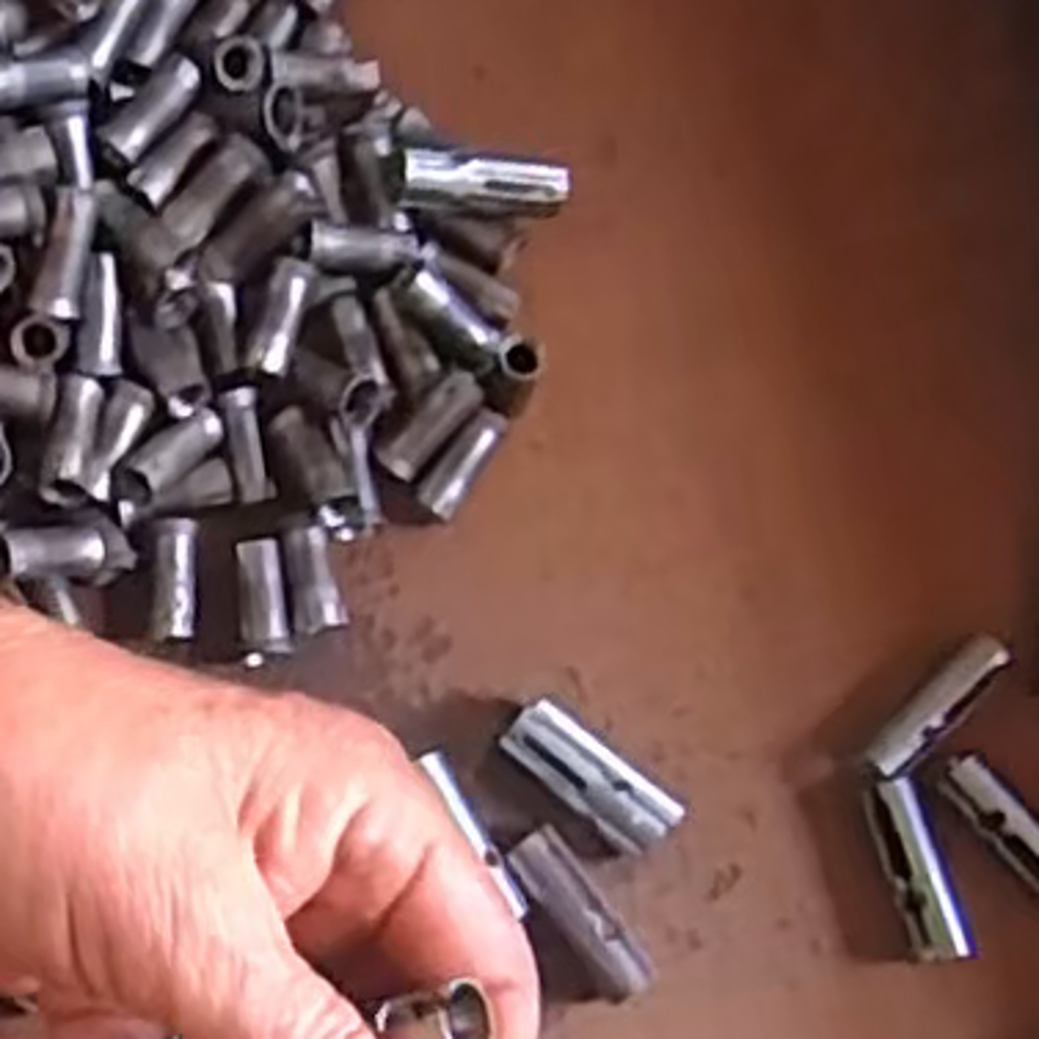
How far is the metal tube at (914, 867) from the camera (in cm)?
34.1
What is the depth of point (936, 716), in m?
0.341
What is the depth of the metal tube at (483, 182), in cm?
35.3
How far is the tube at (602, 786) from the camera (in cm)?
34.4
